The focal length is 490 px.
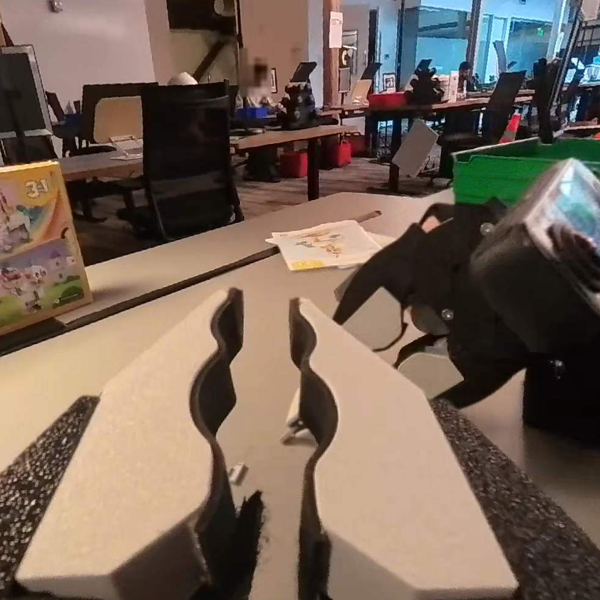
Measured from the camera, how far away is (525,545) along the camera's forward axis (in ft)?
0.22

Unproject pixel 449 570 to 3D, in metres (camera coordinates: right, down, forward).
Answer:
(0.020, 0.036, 0.064)

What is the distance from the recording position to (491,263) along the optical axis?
0.16 meters

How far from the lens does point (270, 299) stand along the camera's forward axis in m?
0.51

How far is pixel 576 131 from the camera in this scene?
2.51 metres

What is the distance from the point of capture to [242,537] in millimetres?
224

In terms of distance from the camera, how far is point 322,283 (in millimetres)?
551

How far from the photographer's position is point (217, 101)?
226.3cm

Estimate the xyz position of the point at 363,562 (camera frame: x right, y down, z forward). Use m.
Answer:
(0.008, 0.036, 0.064)

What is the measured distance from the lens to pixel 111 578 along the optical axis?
58 millimetres

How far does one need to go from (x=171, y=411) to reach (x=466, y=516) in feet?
0.17

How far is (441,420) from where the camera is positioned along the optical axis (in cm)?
9.0

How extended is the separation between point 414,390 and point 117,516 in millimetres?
59

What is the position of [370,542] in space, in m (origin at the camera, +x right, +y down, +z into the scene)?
(0.010, 0.034, 0.066)
